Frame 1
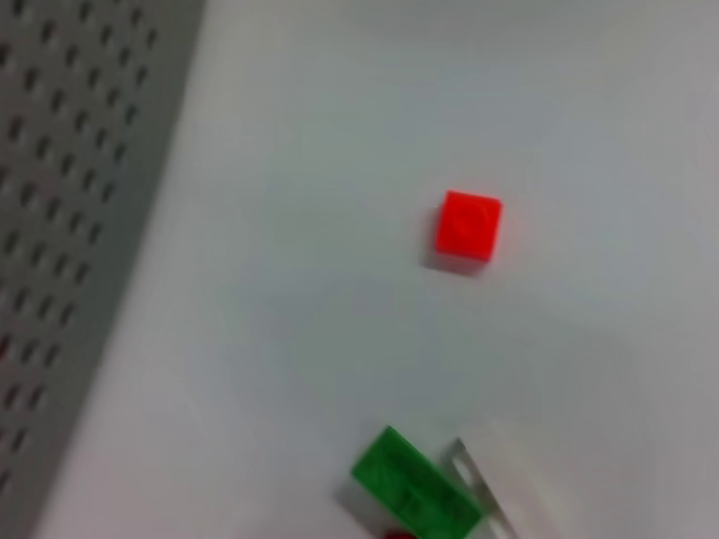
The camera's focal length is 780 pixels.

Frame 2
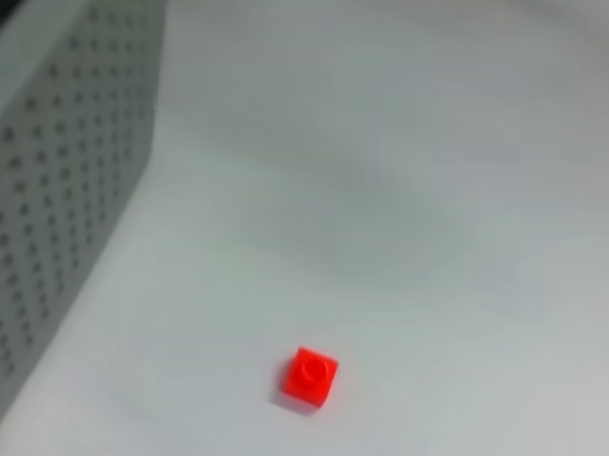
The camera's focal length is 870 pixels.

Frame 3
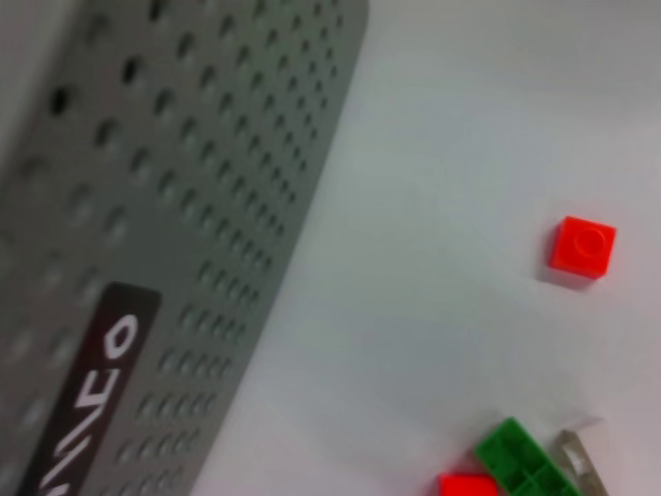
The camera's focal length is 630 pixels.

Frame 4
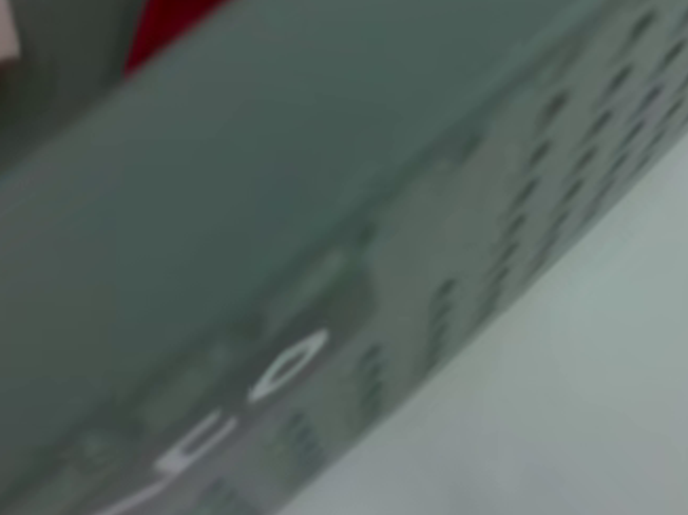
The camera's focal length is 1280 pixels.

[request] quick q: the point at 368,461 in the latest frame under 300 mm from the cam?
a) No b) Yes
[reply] b)
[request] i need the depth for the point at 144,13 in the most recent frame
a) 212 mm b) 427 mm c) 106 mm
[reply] a)
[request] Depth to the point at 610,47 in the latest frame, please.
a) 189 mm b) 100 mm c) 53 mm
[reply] b)
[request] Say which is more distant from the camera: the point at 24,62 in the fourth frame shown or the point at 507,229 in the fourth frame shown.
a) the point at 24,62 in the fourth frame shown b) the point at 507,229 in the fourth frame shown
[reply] a)
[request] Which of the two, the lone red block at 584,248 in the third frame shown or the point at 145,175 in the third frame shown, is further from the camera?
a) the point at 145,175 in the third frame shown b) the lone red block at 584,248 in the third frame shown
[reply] b)
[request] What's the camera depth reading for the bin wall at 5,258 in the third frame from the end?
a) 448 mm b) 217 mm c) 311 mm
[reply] b)
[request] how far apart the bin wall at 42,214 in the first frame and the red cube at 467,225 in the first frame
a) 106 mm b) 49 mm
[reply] a)
